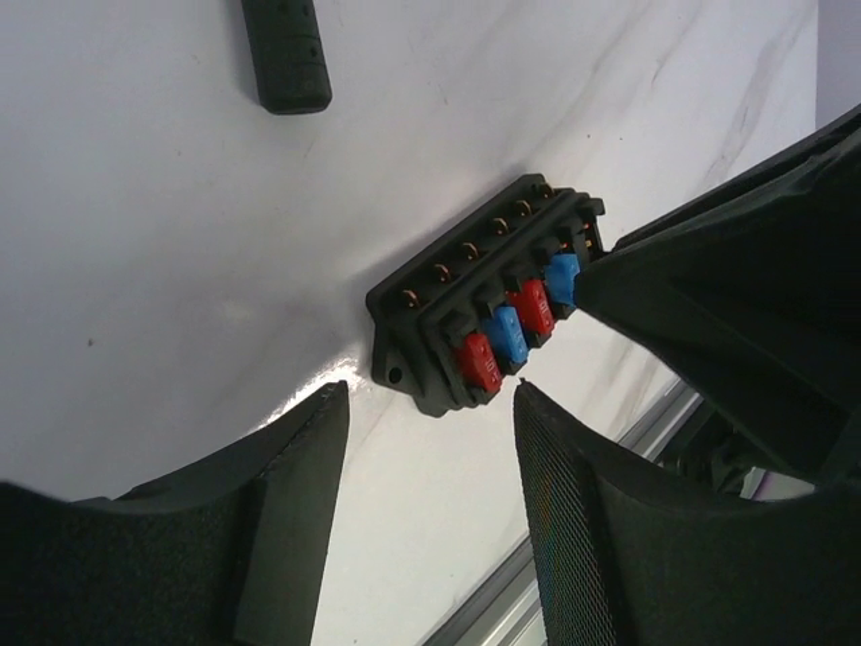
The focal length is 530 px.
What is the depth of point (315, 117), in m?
0.151
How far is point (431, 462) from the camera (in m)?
0.200
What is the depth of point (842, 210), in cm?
9.5
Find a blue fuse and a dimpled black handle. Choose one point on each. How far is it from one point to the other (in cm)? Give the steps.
Blue fuse: pixel (503, 330), depth ≈ 16.4 cm
Dimpled black handle: pixel (291, 73), depth ≈ 13.1 cm
Gap across the image ≈ 8.6 cm
Depth gap = 16.4 − 13.1 = 3.3 cm
Distance = √(gap across the image² + depth gap²) = √(8.6² + 3.3²) = 9.2 cm
